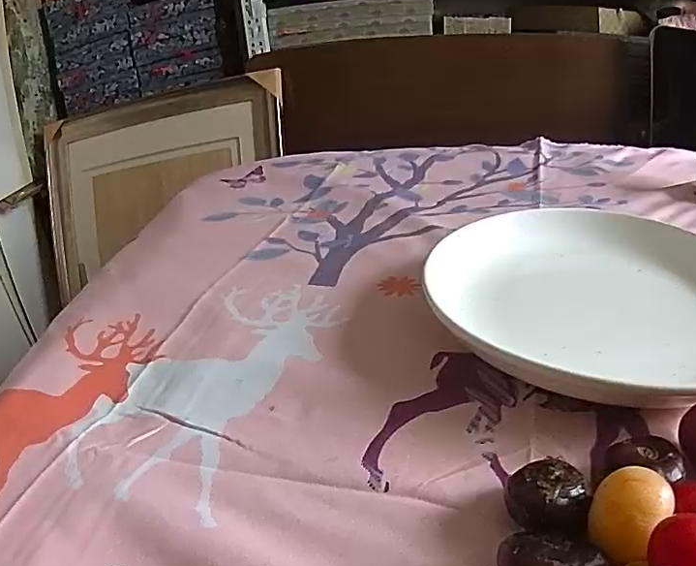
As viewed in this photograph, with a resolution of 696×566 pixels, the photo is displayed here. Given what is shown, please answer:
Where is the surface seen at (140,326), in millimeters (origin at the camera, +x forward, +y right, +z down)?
(445, -161, 29)

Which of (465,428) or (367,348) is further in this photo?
(367,348)

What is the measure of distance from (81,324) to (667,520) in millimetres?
440

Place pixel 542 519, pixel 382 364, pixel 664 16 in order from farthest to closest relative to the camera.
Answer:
pixel 664 16 → pixel 382 364 → pixel 542 519

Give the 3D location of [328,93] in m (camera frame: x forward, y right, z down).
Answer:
(1.392, -0.051, -0.460)

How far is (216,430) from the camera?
1.074 ft

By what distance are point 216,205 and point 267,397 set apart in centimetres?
40.3

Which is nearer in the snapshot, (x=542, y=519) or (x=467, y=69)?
(x=542, y=519)

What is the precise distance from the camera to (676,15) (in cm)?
123.8

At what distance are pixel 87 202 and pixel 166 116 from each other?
0.305m

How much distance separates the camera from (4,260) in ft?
4.552

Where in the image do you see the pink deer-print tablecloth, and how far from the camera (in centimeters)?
[254, 548], 24.5 centimeters

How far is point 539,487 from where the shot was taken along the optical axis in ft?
0.750

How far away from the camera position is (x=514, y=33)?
50.19 inches

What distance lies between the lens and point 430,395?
334mm

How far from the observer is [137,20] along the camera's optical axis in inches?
56.94

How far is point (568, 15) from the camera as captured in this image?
4.303 feet

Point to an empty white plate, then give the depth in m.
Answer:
(607, 305), 0.395 m

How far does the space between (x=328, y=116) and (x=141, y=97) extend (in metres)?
0.536
